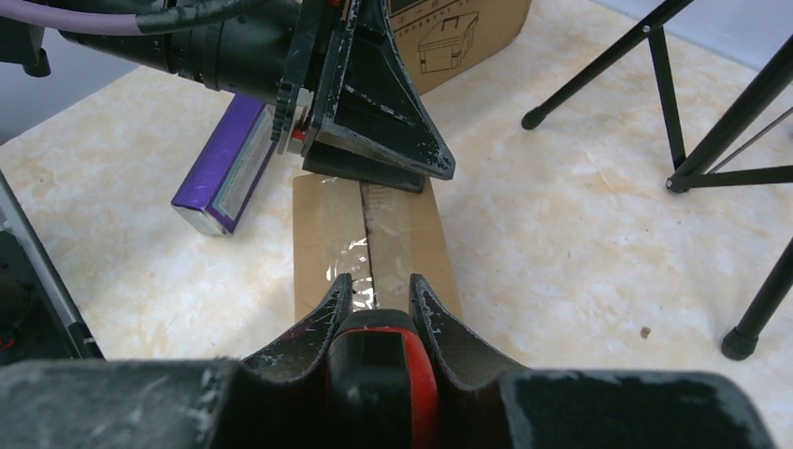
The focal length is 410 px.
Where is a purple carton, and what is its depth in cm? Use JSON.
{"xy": [213, 194], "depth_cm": 37.2}
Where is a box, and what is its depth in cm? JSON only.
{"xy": [367, 231], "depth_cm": 24.9}
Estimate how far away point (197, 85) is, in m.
0.523
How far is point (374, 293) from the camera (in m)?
0.229
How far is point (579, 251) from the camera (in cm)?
37.0
